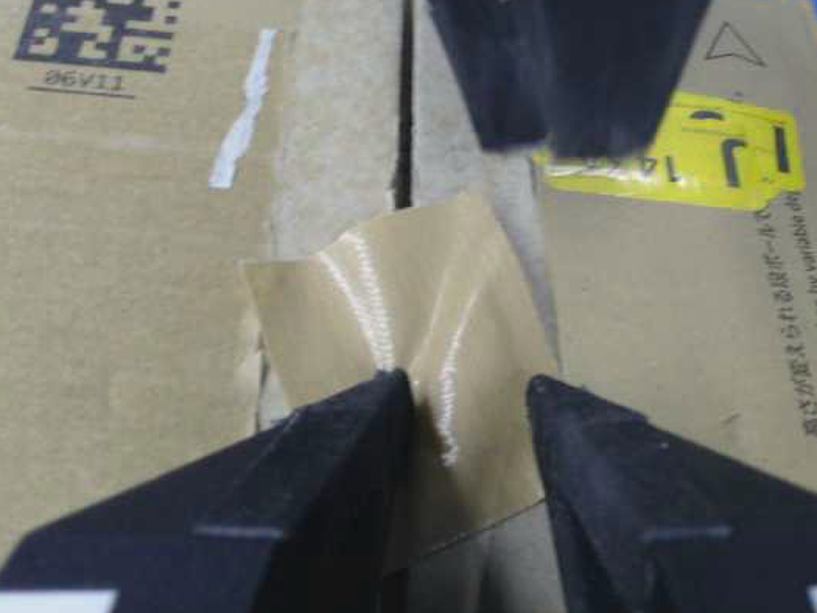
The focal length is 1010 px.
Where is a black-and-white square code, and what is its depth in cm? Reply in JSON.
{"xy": [111, 25], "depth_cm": 21.4}
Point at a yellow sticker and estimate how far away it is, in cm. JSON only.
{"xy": [719, 153], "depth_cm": 21.5}
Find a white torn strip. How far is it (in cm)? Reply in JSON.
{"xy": [238, 139], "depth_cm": 20.1}
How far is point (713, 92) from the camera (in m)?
0.226
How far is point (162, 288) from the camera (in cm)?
18.0
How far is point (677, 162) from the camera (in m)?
0.212
